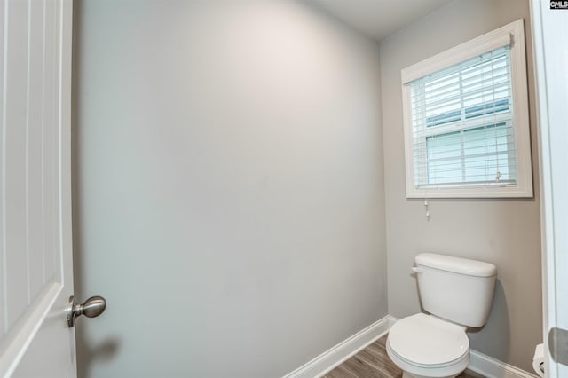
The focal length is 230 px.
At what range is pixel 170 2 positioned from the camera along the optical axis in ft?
3.49

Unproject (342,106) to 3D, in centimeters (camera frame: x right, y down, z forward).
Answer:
(45, -64, 181)

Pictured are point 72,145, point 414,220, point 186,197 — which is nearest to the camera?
point 72,145

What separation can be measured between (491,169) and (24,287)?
211 cm

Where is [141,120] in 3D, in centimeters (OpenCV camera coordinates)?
(-61, -30, 100)

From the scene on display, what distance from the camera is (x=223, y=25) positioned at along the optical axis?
122cm

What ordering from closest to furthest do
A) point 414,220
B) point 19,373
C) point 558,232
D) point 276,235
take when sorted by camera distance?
1. point 19,373
2. point 558,232
3. point 276,235
4. point 414,220

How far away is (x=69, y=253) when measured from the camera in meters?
0.59

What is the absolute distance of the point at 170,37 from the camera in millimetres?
1068

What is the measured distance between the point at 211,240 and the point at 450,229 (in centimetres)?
166

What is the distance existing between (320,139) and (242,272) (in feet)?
3.36

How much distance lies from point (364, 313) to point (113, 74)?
222 centimetres

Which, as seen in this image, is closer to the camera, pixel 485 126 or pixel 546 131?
pixel 546 131

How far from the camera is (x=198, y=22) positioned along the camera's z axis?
3.75ft

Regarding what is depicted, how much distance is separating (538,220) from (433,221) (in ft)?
1.80

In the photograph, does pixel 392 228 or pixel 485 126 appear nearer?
pixel 485 126

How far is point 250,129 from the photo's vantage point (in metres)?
1.31

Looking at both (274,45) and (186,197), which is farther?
(274,45)

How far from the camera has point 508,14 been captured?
1.42m

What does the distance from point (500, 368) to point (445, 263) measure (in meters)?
0.73

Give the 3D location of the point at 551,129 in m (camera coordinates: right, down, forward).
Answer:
(0.51, -0.11, 0.44)

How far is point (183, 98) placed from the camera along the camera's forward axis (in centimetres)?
110

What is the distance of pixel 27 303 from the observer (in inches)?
12.5
